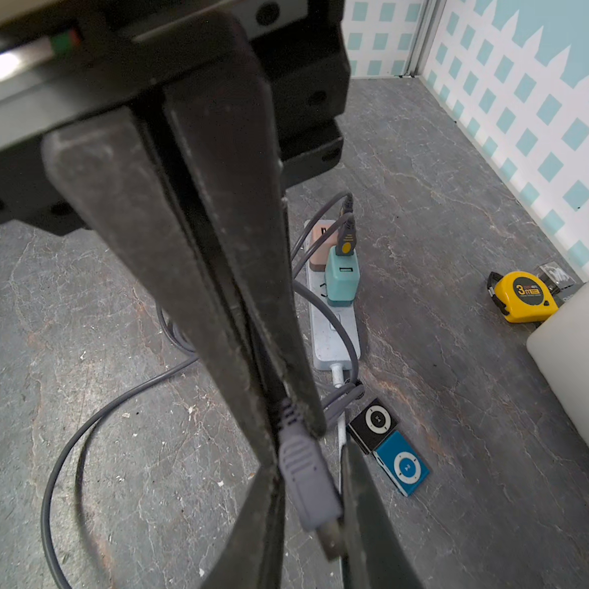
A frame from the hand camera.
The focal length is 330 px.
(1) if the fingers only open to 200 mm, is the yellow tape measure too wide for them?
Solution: Nope.
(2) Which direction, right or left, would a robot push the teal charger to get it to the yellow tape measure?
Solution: Right.
